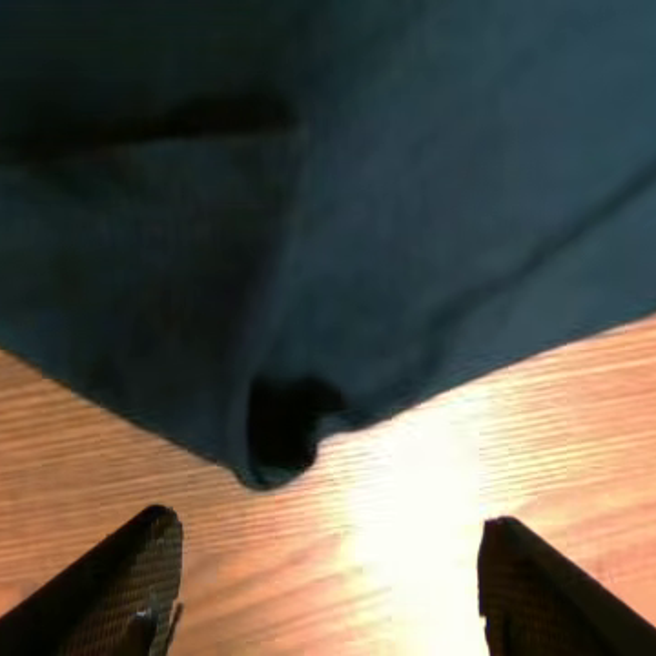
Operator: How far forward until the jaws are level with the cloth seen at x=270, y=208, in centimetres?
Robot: 7.3
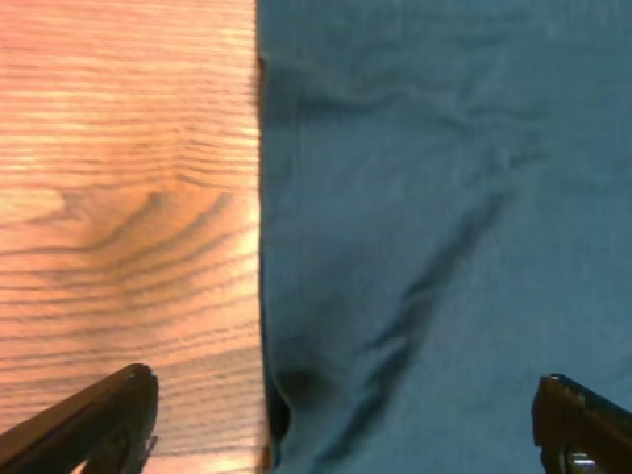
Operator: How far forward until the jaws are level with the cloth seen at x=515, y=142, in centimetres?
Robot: 14.9
